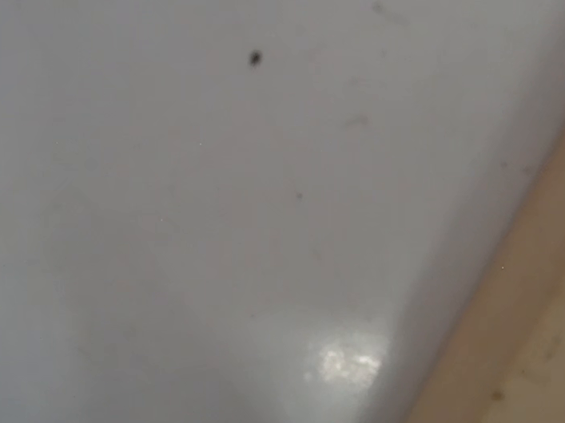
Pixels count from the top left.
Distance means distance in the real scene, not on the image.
### distance from the spot at (348, 10) to the spot at (83, 290)?
Around 49 millimetres, point to point.

### quick q: the spot at (83, 290) under 30 millimetres from the cam? Return a boolean.
False

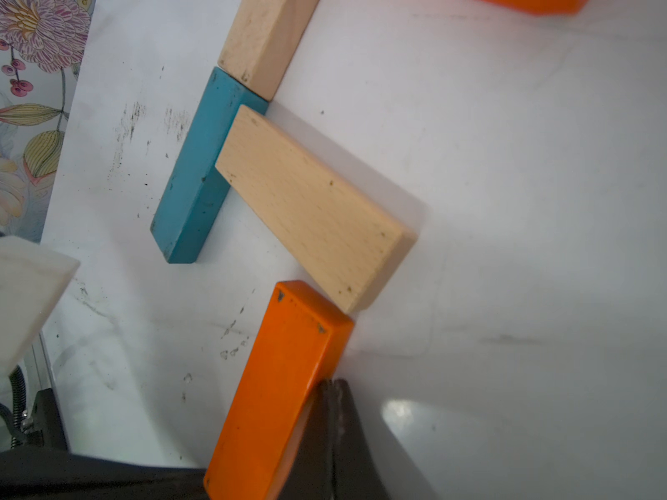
### distance from the spot at (414, 55) to the spot at (316, 39)?
Around 46 millimetres, point to point.

### quick q: the spot at (105, 353) under 350 millimetres from the cam? Return a boolean.
True

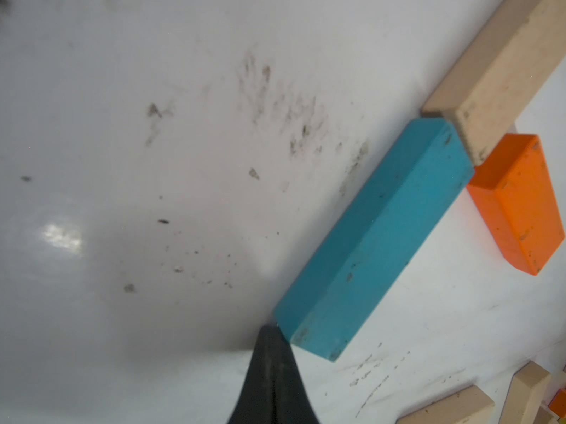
### distance from the spot at (267, 76) to the spot at (399, 304)?
Around 119 millimetres, point to point.

### quick q: the spot at (393, 129) under 200 millimetres from the cam? Return a boolean.
True

